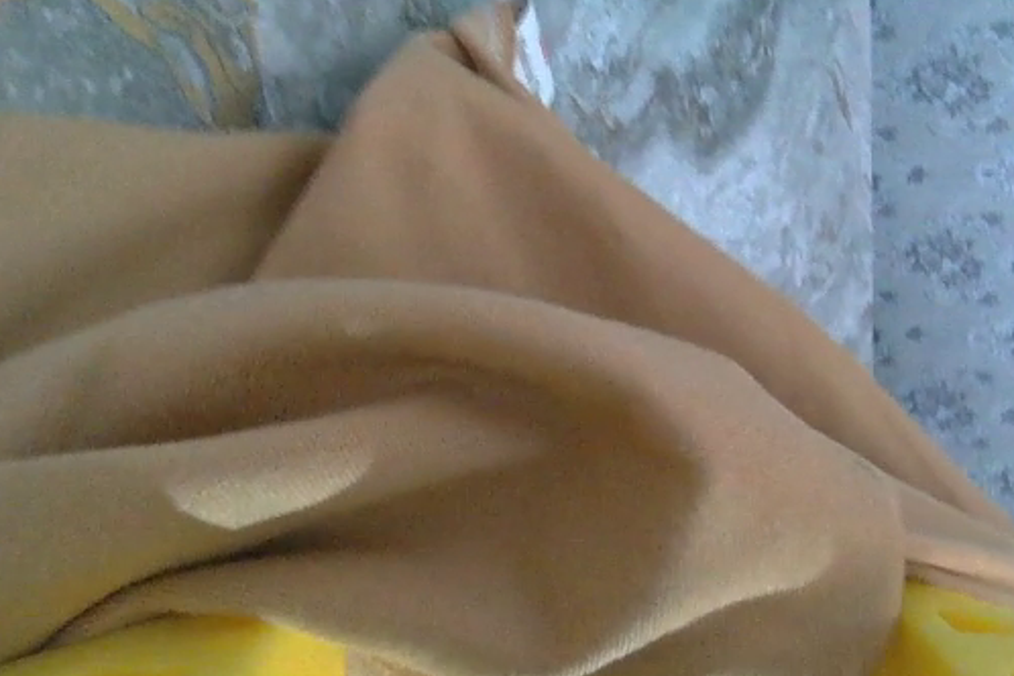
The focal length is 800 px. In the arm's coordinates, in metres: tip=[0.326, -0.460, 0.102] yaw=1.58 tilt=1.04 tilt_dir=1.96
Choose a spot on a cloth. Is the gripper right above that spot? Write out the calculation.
Cloth: at (536, 446)
Where the gripper would land: (597, 625)
Error right in the picture ≈ -0.013 m
Error up in the picture ≈ 0.024 m
Picture right, in the arm's axes = (cos(yaw), sin(yaw)) = (cos(1.58), sin(1.58)) = (-0.009, 1.000)
Picture up, in the arm's axes = (-sin(yaw), cos(yaw)) = (-1.000, -0.009)
Move = error right · picture right + error up · picture up = -0.013 · (-0.009, 1.000) + 0.024 · (-1.000, -0.009) = (-0.024, -0.013) m
Target = tip + move = (0.326, -0.460) + (-0.024, -0.013) = (0.302, -0.473) m
Distance to move = √((-0.024)² + (-0.013)²) = 0.027 m
Lined up (within 0.02 m)? 0.027 ≥ 0.02, so no
